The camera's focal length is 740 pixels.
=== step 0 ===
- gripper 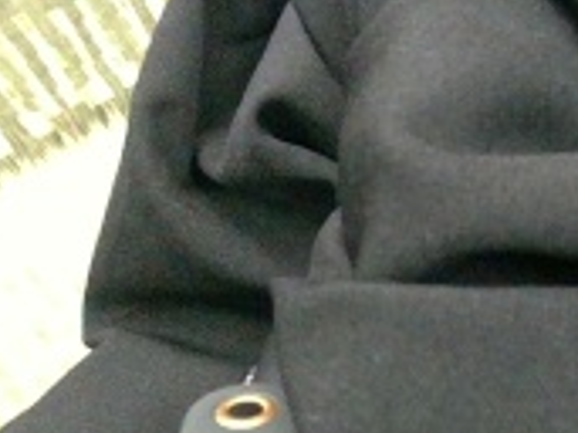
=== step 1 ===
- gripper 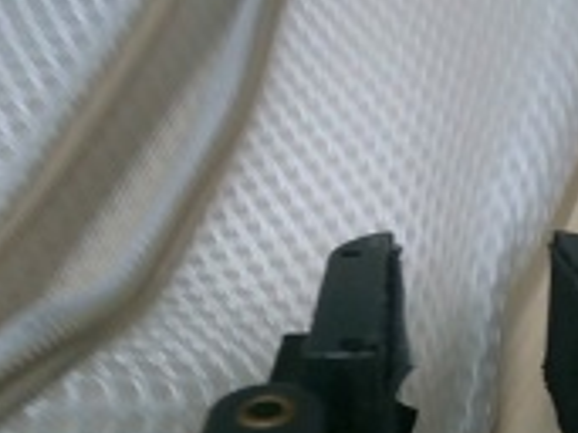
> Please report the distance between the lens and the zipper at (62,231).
approximately 5.1 inches
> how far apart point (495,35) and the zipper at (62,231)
approximately 3.5 inches
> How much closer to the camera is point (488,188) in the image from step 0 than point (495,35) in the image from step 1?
2.8 inches
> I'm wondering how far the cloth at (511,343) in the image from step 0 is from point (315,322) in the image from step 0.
approximately 0.8 inches
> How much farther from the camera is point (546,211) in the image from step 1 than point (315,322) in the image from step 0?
2.0 inches
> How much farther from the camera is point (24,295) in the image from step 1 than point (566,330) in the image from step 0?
2.3 inches
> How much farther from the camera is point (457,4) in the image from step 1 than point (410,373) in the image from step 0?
3.2 inches
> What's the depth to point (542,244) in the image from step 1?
approximately 5.0 inches
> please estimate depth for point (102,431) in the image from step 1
approximately 3.8 inches
